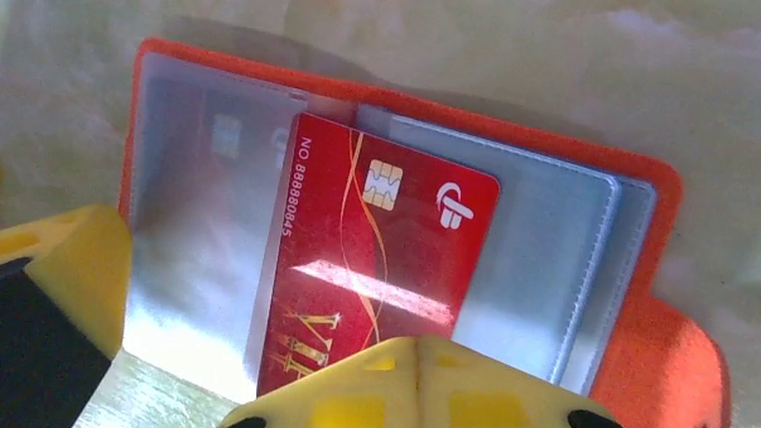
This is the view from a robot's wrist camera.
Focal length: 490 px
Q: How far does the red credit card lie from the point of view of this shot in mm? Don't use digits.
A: One hundred twenty-three millimetres.
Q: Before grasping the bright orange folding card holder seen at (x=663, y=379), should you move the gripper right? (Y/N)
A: Y.
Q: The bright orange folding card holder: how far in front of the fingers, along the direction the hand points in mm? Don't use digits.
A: Eleven millimetres.
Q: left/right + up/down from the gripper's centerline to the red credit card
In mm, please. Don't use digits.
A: Left: seven millimetres, up: eight millimetres.
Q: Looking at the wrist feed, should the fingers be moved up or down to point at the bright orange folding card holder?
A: Down.
